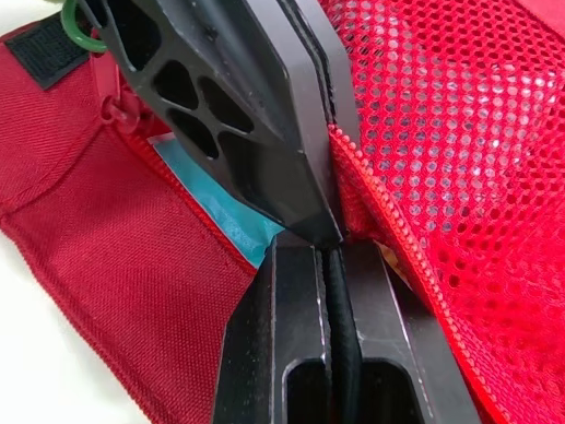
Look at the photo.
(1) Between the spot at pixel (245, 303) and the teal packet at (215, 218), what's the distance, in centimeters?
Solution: Roughly 4.6 cm in a straight line.
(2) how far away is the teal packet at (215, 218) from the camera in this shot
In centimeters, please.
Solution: It's about 11.0 cm away.
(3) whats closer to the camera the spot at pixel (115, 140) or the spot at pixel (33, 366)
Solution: The spot at pixel (33, 366) is in front.
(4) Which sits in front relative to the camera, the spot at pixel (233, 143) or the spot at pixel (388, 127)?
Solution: The spot at pixel (233, 143) is nearer.
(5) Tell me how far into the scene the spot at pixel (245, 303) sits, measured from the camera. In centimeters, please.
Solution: I'd say 6.8 cm.
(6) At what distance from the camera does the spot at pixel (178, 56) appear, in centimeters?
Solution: Its depth is about 7.0 cm.
